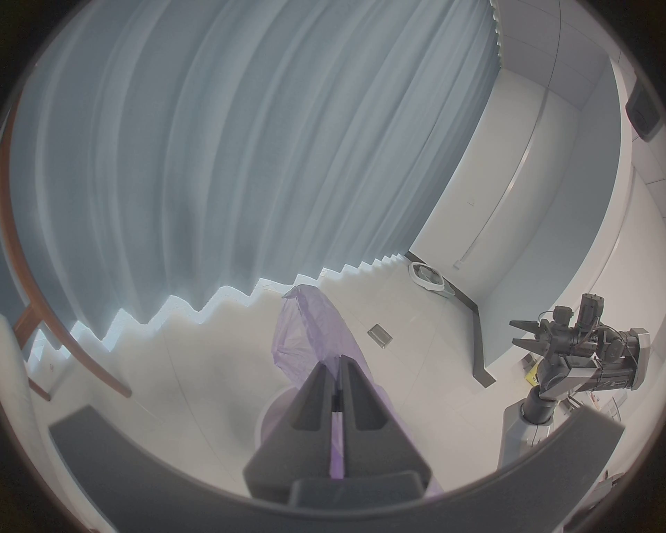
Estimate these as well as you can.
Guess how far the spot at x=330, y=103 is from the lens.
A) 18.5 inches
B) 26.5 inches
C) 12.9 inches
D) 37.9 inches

A

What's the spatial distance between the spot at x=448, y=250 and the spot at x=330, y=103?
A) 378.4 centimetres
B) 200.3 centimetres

B

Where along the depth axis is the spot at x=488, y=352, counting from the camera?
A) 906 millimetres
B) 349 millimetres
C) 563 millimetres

A

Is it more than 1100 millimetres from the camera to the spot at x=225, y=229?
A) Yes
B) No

B

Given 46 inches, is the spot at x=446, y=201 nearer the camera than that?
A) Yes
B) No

B

